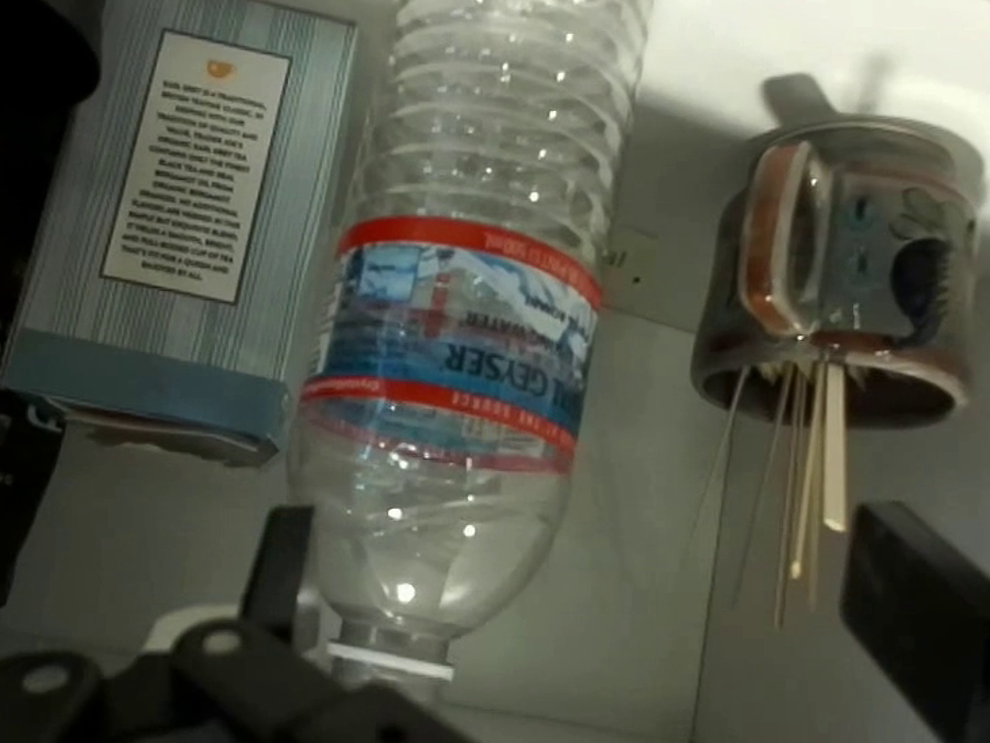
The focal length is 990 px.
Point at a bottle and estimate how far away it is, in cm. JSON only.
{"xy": [441, 397], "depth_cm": 19.6}
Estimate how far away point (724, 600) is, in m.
0.493
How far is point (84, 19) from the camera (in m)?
0.252
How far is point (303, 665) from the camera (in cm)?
11.0
